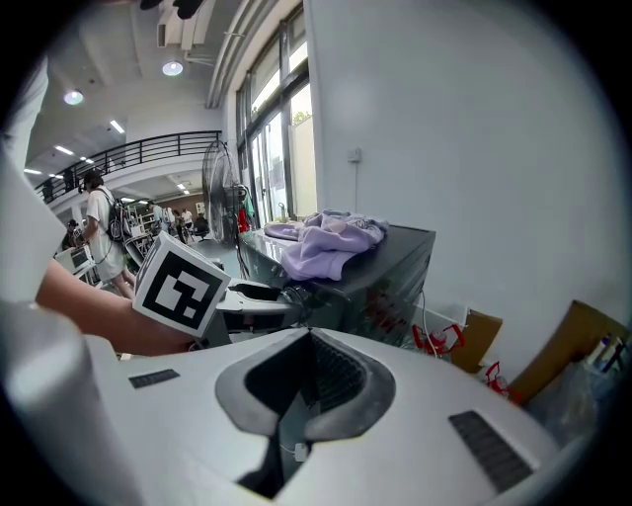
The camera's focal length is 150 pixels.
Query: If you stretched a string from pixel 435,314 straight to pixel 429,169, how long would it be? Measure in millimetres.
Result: 677mm
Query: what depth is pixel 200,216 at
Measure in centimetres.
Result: 450.2cm
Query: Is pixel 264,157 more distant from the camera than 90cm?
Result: yep
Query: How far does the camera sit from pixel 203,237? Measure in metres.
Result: 4.651m
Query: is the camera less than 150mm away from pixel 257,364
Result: yep
